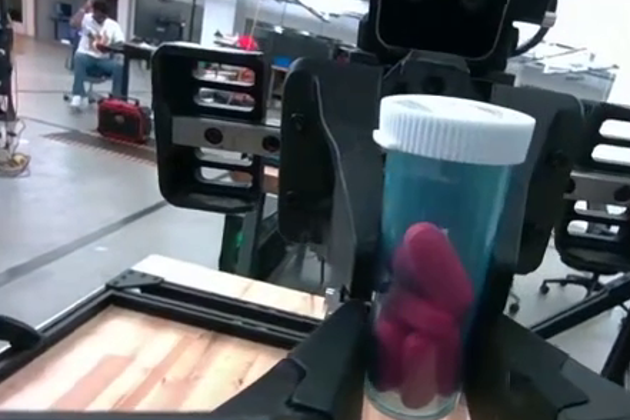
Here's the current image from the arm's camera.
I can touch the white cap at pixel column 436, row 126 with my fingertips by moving 0.0 inches right, 1.8 inches up and 0.6 inches back.
